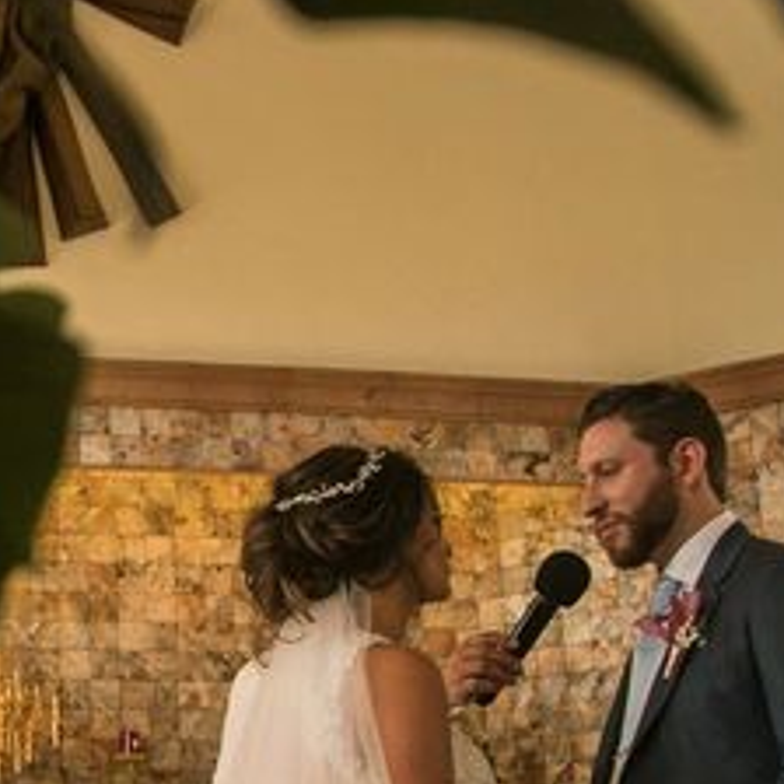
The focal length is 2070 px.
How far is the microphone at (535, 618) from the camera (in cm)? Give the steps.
Edges: (572, 549), (489, 703)
True size parallel to the image plane ~ 29.1 cm
Apparent size = sqrt((572 - 489)**2 + (703 - 549)**2) = 175 px
Depth = focal length * true size / apparent size = 2070 * 29.1 / 175 = 344.2 cm
